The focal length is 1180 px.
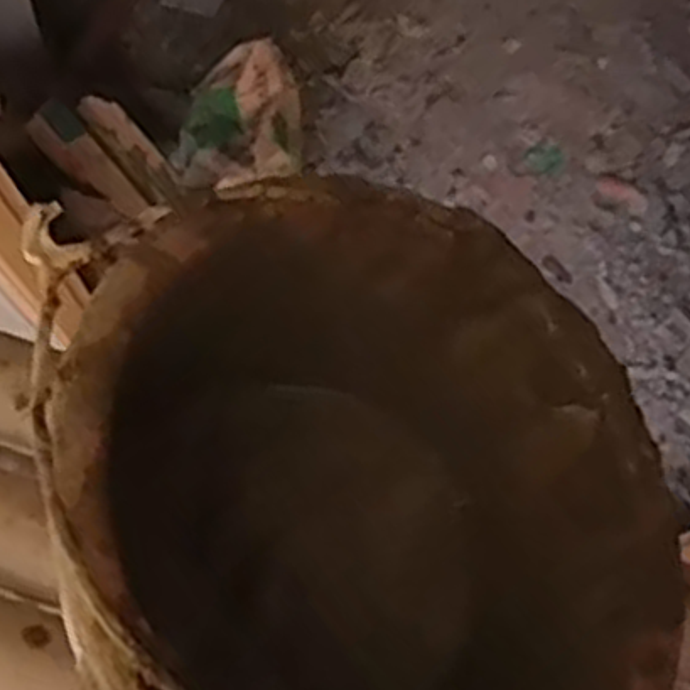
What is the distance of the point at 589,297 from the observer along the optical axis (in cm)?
293.6

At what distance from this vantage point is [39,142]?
255.3 centimetres

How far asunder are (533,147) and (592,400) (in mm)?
2466

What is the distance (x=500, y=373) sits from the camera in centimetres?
51.7

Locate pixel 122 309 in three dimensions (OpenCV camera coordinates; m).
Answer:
(-0.076, -0.012, 0.398)

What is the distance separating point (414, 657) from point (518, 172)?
2.477m

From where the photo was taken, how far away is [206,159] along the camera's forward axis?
7.966ft

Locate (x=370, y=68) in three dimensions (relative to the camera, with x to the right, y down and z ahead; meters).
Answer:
(0.064, -0.700, 2.916)

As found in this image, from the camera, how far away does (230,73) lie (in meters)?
2.436

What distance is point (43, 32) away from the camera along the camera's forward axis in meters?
2.786

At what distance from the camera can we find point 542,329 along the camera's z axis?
50.5 cm

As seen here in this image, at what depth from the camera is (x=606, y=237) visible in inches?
113.33

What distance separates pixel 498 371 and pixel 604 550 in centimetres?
8.5

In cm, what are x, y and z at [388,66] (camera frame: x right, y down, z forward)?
(11.0, -69.6, 288.3)

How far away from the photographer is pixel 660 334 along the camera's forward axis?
112.95 inches

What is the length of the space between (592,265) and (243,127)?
1.014m
